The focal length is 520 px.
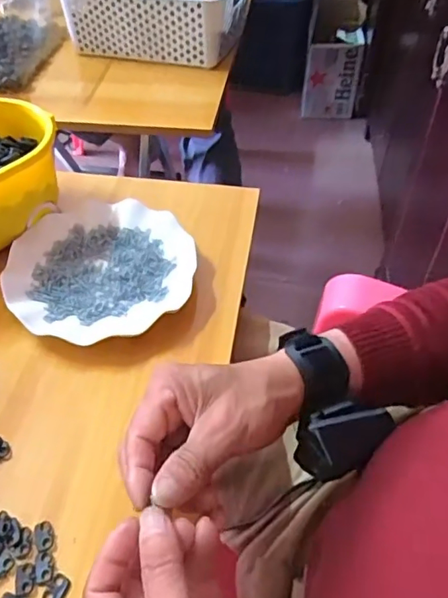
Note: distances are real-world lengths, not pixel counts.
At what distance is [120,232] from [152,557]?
33.3 centimetres

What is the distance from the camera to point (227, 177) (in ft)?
3.768

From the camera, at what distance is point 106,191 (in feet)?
2.013

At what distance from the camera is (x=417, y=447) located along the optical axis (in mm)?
339

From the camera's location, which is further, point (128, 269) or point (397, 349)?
point (128, 269)

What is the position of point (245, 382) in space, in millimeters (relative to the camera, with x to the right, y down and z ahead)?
(10, 51, 343)

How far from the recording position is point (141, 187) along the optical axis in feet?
2.037

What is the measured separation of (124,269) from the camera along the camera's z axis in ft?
1.647

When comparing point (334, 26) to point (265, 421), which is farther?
point (334, 26)

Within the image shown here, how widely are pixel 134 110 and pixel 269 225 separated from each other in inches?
21.67

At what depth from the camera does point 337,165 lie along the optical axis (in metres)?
1.543

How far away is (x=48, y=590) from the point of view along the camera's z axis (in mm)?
334

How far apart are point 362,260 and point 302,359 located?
932 millimetres

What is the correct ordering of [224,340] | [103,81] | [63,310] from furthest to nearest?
[103,81] → [224,340] → [63,310]

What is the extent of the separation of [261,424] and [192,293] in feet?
0.562

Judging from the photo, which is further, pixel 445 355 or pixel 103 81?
pixel 103 81

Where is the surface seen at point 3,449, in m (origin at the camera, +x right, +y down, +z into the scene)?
(-0.170, 0.114, 0.388)

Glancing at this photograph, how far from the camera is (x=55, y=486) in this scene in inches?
14.92

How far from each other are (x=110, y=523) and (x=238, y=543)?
6.46 inches

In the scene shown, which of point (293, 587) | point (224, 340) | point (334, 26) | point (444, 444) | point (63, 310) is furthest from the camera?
point (334, 26)

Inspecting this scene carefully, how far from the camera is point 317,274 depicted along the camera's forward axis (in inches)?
47.47

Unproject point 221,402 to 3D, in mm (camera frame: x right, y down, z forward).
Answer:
(-5, 62, 330)

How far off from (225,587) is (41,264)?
0.345 meters
